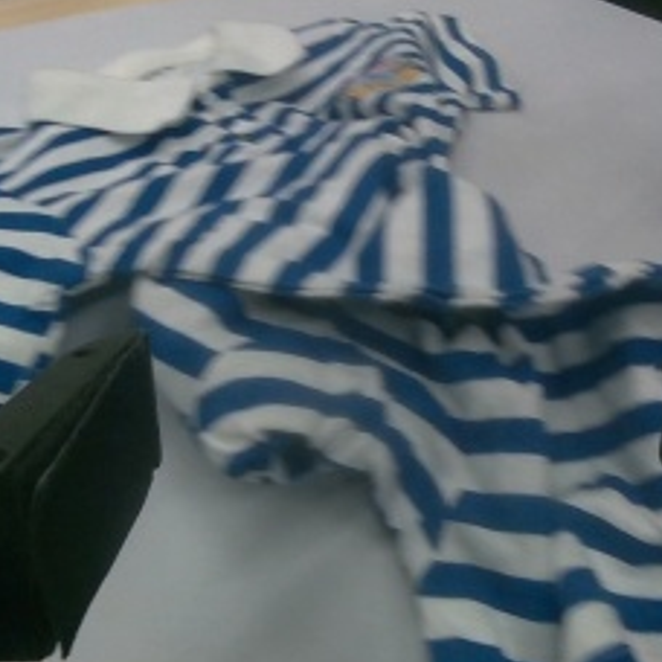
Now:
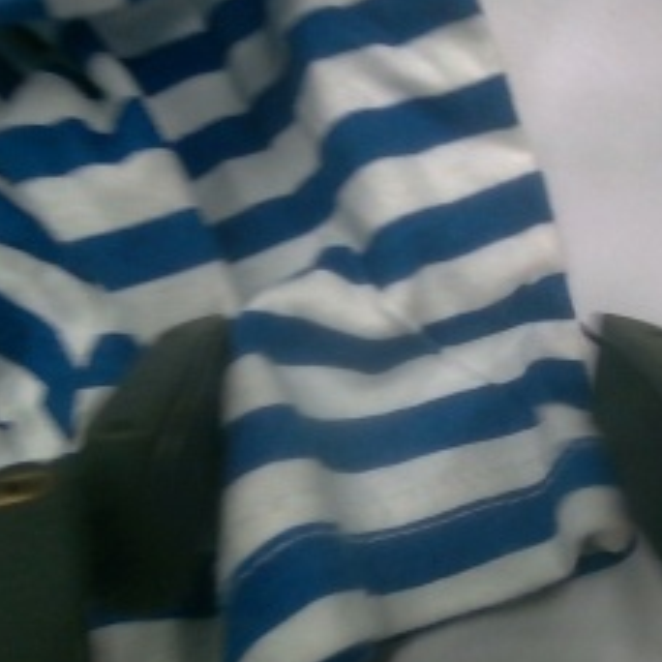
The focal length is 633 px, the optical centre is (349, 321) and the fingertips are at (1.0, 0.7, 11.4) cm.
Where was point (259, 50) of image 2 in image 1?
[577, 342]
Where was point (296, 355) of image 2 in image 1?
[591, 540]
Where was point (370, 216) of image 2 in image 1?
[652, 464]
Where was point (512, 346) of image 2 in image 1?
out of view
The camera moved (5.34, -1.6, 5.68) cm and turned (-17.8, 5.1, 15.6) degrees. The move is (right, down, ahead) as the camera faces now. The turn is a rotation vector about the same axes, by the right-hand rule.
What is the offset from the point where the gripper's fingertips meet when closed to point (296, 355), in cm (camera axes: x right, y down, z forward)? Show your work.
Same point in image 1: (591, 540)
Lens distortion: small
Corrected for the turn = (591, 540) rotated by (17.8, -5.1, -15.6) degrees = (541, 274)
Shift in x = 541 - 296 = 245 px
Pixels from centre = 541 - 349 = 192 px
Depth = (focal length * move right - pixels from centre * move ahead) / shift = (633 * 5.34 - 192 * 5.68) / 245 = (3380.22 - 1090.56) / 245 = 2289.66 / 245 = 9.3 cm
Right of the camera = (x - centre x) * depth / focal length = (296 - 349) * 9.3 / 633 = -0.8 cm
Down from the camera = (y - centre y) * depth / focal length = (355 - 321) * 9.3 / 633 = 0.5 cm
From the fingertips = (right, down, depth) - fingertips = (-0.8, 0.5, 9.3) - (1.0, 0.7, 11.4) = (-1.8, -0.2, -2.1) cm
Between the fingers? yes
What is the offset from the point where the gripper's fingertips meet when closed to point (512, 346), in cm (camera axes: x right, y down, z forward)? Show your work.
Same point in image 1: out of view, so can't triangulate
Depth ~ 10.0 cm
Right of the camera = (x - centre x) * depth / focal length = (512 - 349) * 10.0 / 633 = 2.6 cm
Down from the camera = (y - centre y) * depth / focal length = (346 - 321) * 10.0 / 633 = 0.4 cm
From the fingertips = (right, down, depth) - fingertips = (2.6, 0.4, 10.0) - (1.0, 0.7, 11.4) = (1.6, -0.3, -1.4) cm
Between the fingers? yes
